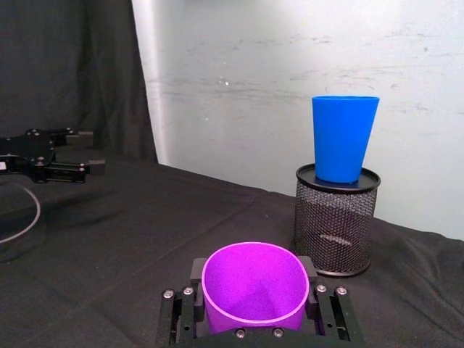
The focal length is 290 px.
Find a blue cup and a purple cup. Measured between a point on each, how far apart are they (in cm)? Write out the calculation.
Blue cup: at (342, 137), depth ≈ 26.4 cm
Purple cup: at (253, 285), depth ≈ 16.7 cm
Gap across the image ≈ 13.4 cm
Depth gap = 26.4 - 16.7 = 9.7 cm
Straight-line distance = √(gap across the image² + depth gap²) = √(13.4² + 9.7²) = 16.5 cm
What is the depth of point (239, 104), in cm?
85.3
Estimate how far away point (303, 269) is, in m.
0.146
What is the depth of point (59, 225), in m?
0.399
